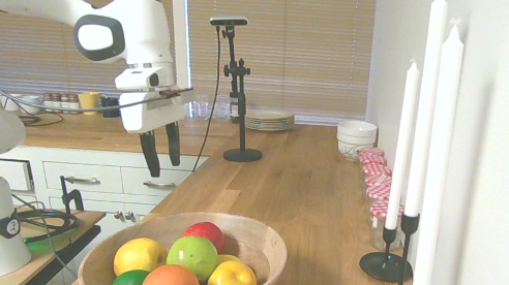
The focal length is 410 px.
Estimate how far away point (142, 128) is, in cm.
75.0
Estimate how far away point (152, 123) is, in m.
0.783
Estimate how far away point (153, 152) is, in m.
0.803
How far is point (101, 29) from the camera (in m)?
0.749
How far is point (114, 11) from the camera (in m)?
0.757
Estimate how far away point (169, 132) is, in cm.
89.0
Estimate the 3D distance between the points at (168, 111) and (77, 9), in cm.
29.8
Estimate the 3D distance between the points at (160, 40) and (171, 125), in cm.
18.6
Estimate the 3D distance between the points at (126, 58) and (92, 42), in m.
0.063
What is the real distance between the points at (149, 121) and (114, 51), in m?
0.146
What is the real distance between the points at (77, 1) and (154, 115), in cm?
32.5
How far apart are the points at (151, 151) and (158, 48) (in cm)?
20.0
